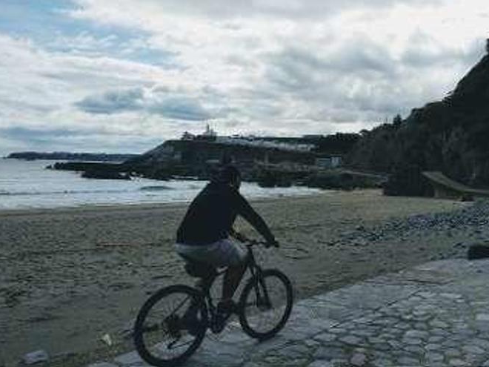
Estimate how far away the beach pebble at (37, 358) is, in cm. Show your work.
Endpoints: (22, 360), (48, 354)
Actual size: about 31.5 cm
Size in pixels = sqrt((48 - 22)^2 + (360 - 354)^2) = 27 px
Focal length: about 730 px
Depth = focal length * actual size / size in pixels = 730 * 31.5 / 27 = 851.7 cm
